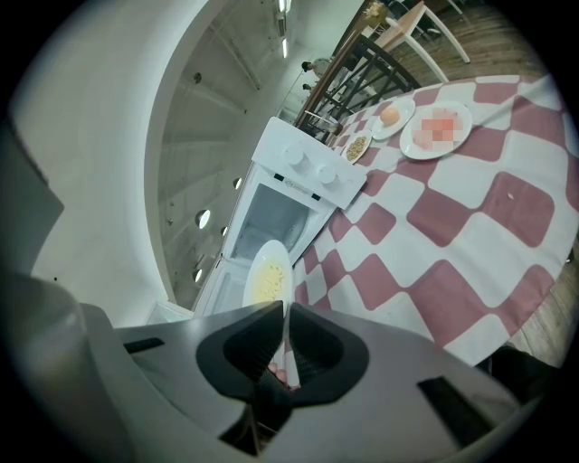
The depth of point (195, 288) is 3.7 m.
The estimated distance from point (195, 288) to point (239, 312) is 5.0 m.
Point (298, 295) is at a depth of 0.4 m.
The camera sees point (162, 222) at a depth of 2.3 m.
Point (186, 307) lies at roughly 3.1 m from the camera.
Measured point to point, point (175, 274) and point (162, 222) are 1.7 m apart.
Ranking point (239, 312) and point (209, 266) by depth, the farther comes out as point (209, 266).
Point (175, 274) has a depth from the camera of 3.1 m.
